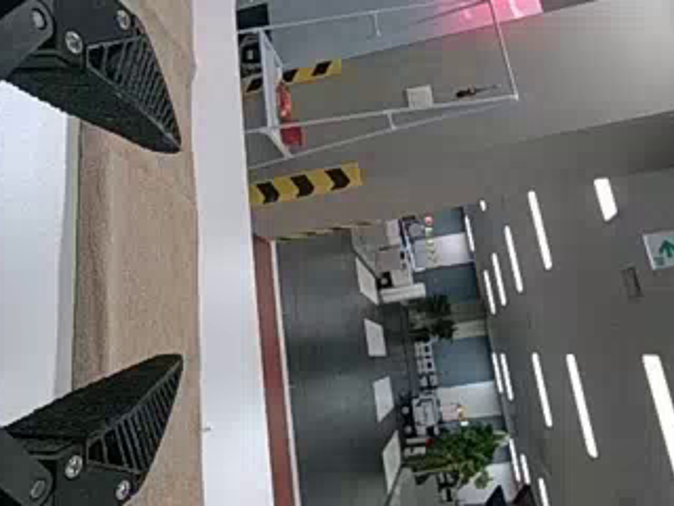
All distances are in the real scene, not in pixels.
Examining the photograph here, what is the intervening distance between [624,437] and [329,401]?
2.99 m

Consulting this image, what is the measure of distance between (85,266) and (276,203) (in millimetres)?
2138

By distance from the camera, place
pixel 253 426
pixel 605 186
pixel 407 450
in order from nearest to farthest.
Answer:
pixel 253 426 → pixel 605 186 → pixel 407 450

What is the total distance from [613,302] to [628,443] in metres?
1.48

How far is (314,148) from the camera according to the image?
228.3 cm

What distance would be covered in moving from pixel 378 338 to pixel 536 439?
367.1cm

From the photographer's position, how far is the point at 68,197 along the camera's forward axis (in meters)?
0.35

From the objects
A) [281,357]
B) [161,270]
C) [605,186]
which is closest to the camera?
[161,270]

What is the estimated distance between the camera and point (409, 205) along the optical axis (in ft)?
9.16

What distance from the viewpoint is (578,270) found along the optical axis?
16.392 feet

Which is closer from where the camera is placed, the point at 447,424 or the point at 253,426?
the point at 253,426

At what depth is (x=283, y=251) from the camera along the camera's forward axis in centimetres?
363.1

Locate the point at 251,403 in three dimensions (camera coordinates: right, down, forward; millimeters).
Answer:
(-110, 196, 601)

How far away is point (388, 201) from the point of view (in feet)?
8.73

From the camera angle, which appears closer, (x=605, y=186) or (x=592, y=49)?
(x=592, y=49)

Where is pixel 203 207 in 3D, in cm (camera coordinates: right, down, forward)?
(-16.1, -5.5, 56.1)

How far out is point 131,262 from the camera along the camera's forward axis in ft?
1.27

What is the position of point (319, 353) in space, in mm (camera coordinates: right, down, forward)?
(-154, 886, 4070)

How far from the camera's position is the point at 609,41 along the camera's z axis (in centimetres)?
212.0

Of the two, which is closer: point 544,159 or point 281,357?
point 544,159

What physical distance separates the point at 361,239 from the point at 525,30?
16.461 feet

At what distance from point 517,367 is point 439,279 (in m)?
2.20

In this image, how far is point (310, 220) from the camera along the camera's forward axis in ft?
9.27
